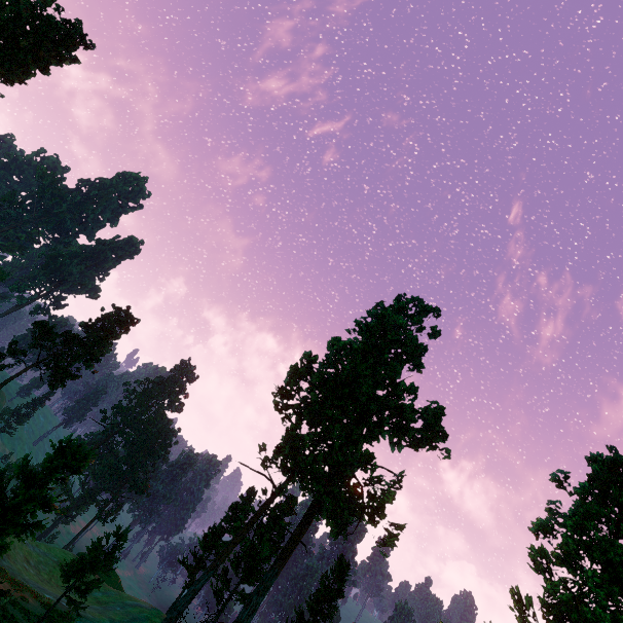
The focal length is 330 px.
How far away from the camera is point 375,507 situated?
22.6 meters

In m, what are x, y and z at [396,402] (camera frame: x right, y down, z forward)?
(7.44, 8.03, 28.87)

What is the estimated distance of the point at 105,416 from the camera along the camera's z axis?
66132 mm

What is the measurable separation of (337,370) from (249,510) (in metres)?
13.8

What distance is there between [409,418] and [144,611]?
35.6 metres

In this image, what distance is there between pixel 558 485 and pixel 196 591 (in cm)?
2281

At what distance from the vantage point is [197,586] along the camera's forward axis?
21.9 meters

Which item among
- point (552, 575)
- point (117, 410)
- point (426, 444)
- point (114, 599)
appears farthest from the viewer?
point (117, 410)

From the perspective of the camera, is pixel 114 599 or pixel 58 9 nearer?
pixel 58 9

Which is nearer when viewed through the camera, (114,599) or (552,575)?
(552,575)

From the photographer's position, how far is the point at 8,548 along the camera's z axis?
1248 cm

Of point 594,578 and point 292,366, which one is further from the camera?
point 292,366

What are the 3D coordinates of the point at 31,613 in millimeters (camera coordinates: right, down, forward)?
(-17824, 19266, 20469)

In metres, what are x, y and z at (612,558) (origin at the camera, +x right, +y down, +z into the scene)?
(10.39, 8.56, 11.48)

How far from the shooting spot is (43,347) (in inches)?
1716

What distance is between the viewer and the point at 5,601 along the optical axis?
18281mm

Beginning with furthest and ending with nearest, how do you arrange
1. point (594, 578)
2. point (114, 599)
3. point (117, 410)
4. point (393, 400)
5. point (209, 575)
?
point (117, 410) > point (114, 599) > point (393, 400) > point (209, 575) > point (594, 578)

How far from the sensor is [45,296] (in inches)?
3059

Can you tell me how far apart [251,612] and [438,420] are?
19.2 metres

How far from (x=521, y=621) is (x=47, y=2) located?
254 feet

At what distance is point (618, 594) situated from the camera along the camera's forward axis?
1113cm

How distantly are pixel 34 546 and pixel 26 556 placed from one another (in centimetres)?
461

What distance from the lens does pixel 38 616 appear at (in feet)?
68.2
